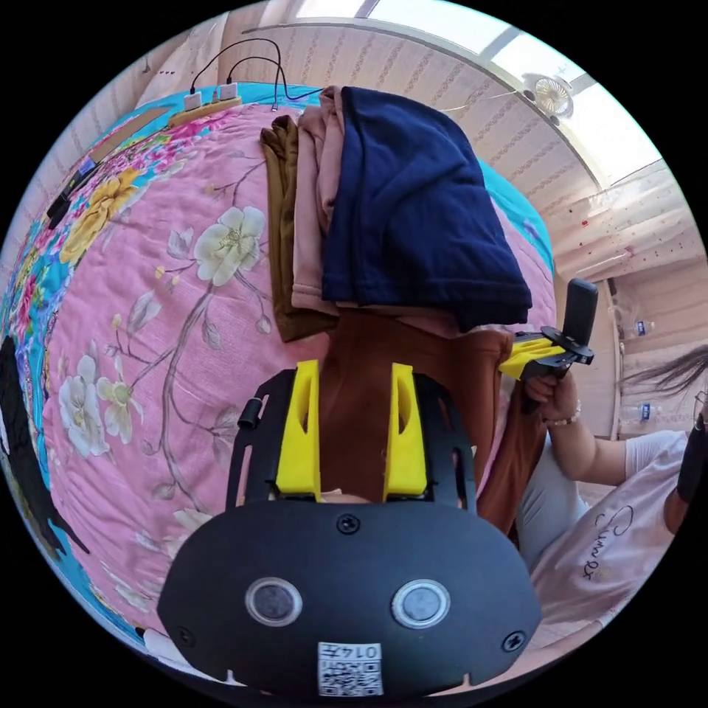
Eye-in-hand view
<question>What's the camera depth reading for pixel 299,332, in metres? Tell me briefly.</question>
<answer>Estimated at 0.208 m.</answer>
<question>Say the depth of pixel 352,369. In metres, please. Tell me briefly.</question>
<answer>0.220 m, roughly.</answer>
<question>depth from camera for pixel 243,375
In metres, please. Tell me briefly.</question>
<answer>Roughly 0.187 m.</answer>
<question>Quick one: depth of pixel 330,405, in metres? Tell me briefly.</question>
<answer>It's roughly 0.211 m from the lens.</answer>
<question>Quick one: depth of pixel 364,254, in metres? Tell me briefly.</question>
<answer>0.170 m or so.</answer>
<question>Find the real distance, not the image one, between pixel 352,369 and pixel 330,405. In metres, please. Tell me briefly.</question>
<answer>About 0.045 m apart.</answer>
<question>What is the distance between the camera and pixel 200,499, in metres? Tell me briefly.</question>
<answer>That's 0.157 m.</answer>
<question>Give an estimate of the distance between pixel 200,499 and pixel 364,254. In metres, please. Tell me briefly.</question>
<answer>The distance is about 0.303 m.</answer>
